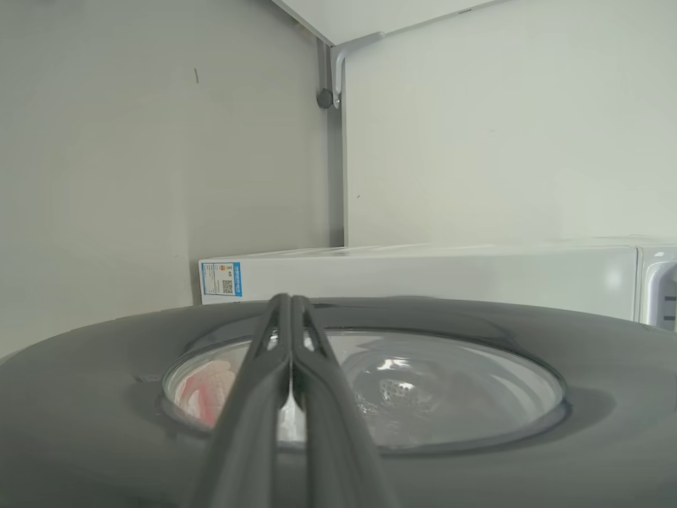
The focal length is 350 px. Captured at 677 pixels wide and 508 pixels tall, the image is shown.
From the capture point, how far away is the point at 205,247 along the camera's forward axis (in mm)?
662

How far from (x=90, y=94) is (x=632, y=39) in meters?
0.971

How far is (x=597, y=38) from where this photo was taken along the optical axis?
0.735m

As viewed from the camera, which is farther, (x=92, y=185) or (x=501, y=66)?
(x=501, y=66)

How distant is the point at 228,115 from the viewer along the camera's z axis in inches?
28.64

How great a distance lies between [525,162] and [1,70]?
3.055 feet

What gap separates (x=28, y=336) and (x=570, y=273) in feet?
2.187

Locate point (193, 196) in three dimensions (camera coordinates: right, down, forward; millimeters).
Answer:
(-278, -111, 636)

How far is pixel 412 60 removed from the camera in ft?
3.008

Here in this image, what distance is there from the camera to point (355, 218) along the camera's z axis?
1019 millimetres

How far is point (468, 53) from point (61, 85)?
84.3 cm

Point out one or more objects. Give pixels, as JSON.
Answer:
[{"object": "blue label", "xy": [221, 279]}]

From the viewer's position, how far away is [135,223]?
1.715 ft

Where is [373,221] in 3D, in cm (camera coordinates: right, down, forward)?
(9.7, -9.0, 99.2)

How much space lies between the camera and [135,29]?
1.660 feet

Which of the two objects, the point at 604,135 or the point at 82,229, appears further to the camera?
the point at 604,135

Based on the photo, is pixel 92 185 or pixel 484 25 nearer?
pixel 92 185

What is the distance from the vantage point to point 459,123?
0.874 metres
